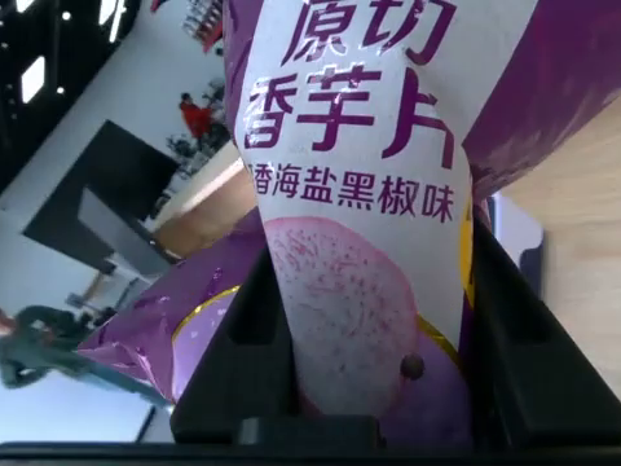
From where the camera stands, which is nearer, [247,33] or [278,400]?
[278,400]

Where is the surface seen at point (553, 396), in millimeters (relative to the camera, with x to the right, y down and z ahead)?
(40, 27, 66)

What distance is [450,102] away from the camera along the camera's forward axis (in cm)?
7.8

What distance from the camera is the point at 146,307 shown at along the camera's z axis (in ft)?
0.430

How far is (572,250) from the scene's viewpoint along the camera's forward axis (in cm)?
31.8

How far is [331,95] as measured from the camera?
8.0cm

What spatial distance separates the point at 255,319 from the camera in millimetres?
87

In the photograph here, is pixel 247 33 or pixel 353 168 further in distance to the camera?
pixel 247 33

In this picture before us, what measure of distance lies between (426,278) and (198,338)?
0.065 meters

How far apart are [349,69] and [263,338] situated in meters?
0.055

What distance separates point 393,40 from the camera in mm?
78

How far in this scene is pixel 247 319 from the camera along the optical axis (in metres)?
0.086

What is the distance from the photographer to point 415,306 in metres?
0.077

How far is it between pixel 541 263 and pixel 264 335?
1.046 ft

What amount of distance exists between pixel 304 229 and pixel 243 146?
0.024 metres

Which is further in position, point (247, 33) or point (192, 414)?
point (247, 33)

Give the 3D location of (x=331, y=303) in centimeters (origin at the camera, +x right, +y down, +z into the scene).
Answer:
(0.4, 1.3, 7.8)
